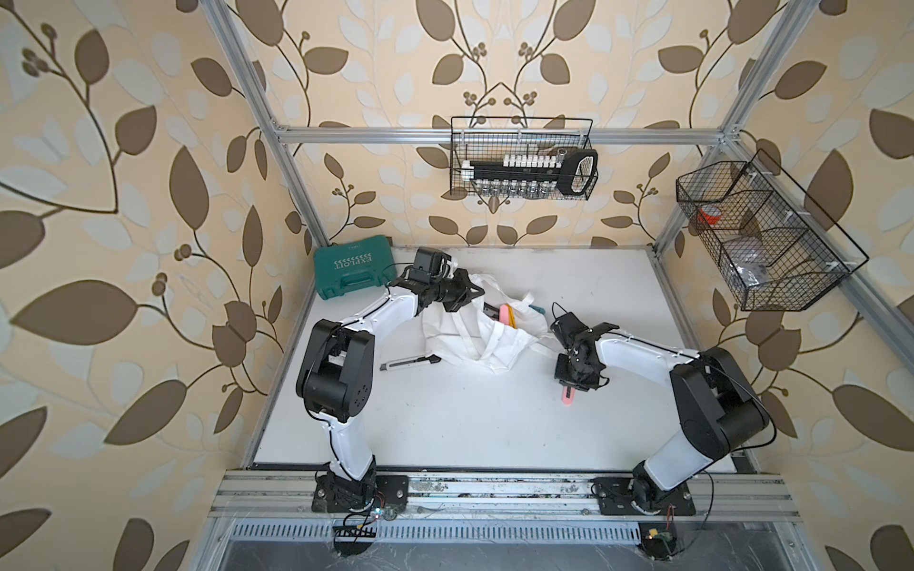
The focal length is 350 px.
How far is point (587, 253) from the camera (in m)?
1.230
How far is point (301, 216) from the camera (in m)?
1.121
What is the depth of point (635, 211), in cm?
114.8
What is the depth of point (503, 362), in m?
0.925
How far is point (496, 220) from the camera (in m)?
1.175
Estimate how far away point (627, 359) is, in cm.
59.9
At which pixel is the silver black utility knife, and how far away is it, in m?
(415, 359), 0.955 m
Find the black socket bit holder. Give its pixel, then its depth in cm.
(511, 176), 87.0 cm
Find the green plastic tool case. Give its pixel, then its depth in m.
(367, 262), 1.122 m
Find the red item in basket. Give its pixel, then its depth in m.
(710, 213), 0.887 m
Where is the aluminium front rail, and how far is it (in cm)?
(723, 497), 76.3 cm
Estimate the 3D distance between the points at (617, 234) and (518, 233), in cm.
34.7
